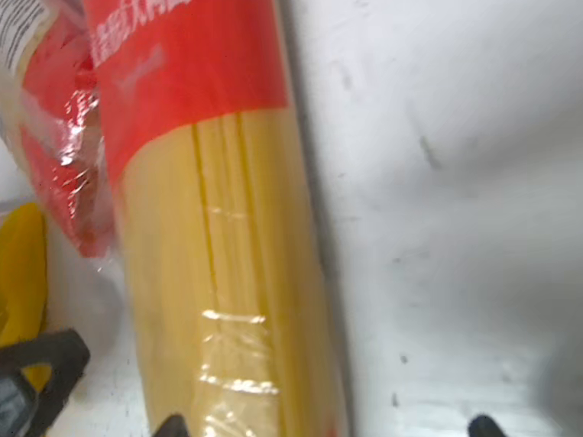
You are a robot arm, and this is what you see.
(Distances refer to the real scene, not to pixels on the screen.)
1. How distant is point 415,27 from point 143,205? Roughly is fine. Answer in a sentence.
The direct distance between point 143,205 and point 415,27 works out to 88 millimeters.
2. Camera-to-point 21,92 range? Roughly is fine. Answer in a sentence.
Seen from the camera, point 21,92 lies at a depth of 226 millimeters.
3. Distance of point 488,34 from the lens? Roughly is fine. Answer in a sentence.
Point 488,34 lies at roughly 98 millimeters from the camera.
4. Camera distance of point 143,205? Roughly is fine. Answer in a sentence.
The distance from the camera to point 143,205 is 150 millimeters.
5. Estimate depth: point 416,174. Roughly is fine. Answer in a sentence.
Point 416,174 appears at a camera distance of 117 millimeters.
